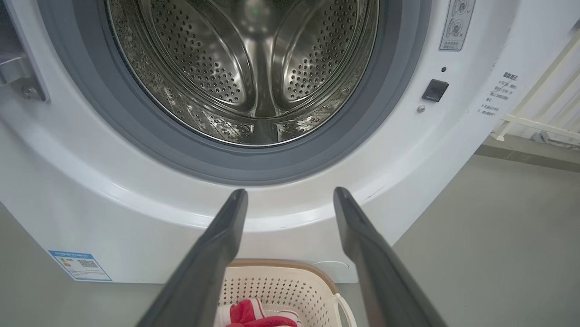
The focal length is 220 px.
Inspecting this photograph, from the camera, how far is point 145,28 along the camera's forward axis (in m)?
0.468

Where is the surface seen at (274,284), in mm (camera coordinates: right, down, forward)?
(-34, 220, 443)

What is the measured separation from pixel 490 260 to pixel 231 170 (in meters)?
0.937

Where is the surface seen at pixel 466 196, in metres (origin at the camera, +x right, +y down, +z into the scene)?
(0.813, 0.097, 1.013)

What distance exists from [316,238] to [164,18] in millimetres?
565

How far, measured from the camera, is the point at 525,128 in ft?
4.335

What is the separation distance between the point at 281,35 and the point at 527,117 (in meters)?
1.612

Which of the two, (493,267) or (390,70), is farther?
(493,267)

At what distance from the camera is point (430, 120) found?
0.276m

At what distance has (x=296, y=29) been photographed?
0.478m

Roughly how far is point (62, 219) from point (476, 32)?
1.851 ft

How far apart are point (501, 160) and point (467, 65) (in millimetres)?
1611

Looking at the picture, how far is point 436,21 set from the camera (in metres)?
0.206

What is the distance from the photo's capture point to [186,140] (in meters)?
0.301

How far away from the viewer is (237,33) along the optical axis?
0.514 meters

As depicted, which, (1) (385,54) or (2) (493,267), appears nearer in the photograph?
(1) (385,54)

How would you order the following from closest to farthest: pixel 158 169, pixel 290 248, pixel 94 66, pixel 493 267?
pixel 94 66, pixel 158 169, pixel 290 248, pixel 493 267

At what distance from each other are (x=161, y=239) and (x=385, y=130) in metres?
0.370

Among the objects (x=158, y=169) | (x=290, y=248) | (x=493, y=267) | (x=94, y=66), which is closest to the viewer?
(x=94, y=66)

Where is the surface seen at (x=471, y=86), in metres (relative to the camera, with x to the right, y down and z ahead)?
(0.202, -0.100, 0.241)

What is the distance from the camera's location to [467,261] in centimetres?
71.6

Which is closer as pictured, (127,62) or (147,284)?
(127,62)

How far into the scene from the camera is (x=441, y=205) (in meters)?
0.916
